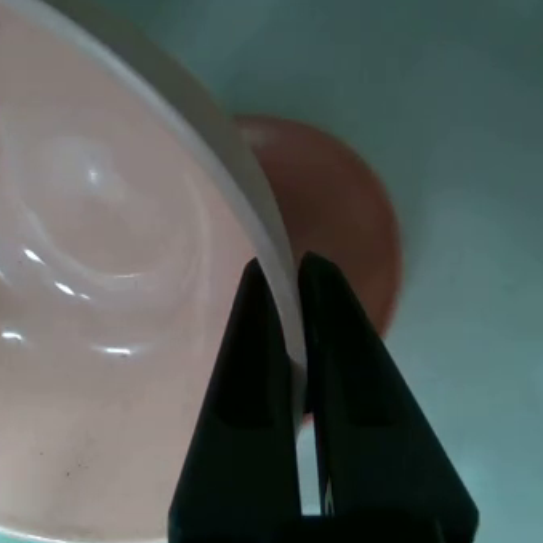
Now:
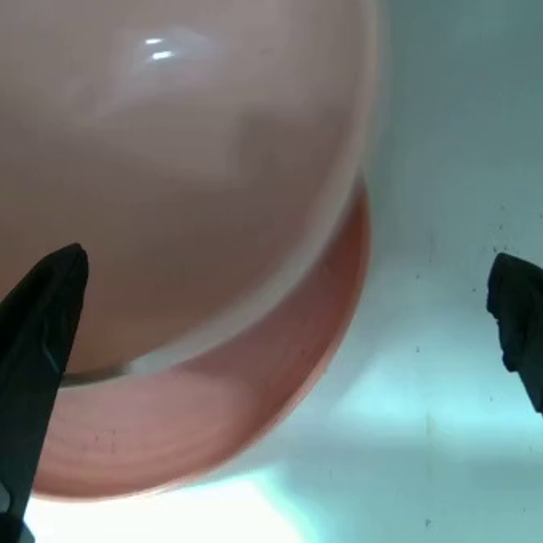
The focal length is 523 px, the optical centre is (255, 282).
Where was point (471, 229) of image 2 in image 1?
[482, 277]
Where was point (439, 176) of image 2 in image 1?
[457, 234]
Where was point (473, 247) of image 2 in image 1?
[483, 292]
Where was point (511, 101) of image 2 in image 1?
[516, 174]
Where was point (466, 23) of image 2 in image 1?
[481, 107]
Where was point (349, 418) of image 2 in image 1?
hidden
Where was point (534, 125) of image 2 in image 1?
[534, 195]
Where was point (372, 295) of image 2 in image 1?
[402, 328]
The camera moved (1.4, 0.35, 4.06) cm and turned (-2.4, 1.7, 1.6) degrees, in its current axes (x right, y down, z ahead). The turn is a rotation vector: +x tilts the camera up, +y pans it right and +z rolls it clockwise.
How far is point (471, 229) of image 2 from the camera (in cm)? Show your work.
Same point in image 1: (482, 277)
Lens distortion: small
With the camera's turn undone = (482, 277) rotated by (2.4, -1.7, -1.6) degrees = (464, 249)
Parallax in y = 249 - 229 = 20 px
Pixels from centre = 249 - 282 = -33 px
Depth = (focal length · move down - pixels from centre · move ahead) / parallax = (523 · 0.35 - (-33) · 4.06) / 20 = (183.05 - (-133.98)) / 20 = 317.03 / 20 = 15.9 cm
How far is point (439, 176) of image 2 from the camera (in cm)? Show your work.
Same point in image 1: (457, 234)
Lens distortion: small
With the camera's turn undone = (457, 234) rotated by (2.4, -1.7, -1.6) degrees = (439, 207)
Parallax in y = 207 - 176 = 31 px
Pixels from centre = 207 - 282 = -75 px
Depth = (focal length · move down - pixels from centre · move ahead) / parallax = (523 · 0.35 - (-75) · 4.06) / 31 = (183.05 - (-304.5)) / 31 = 487.55 / 31 = 15.7 cm
